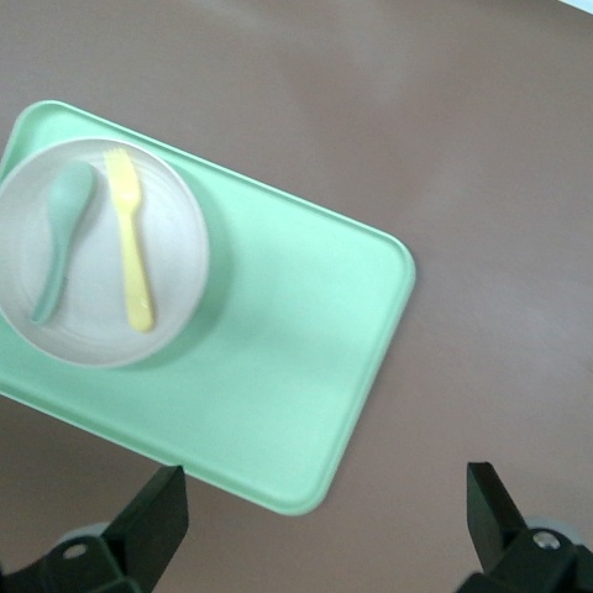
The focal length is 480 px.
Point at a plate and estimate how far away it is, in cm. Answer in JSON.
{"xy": [177, 235], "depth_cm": 41.5}
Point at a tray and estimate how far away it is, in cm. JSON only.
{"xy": [295, 357], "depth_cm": 42.5}
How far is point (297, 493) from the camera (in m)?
0.428
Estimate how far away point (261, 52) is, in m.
0.420
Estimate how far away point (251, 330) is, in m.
0.426
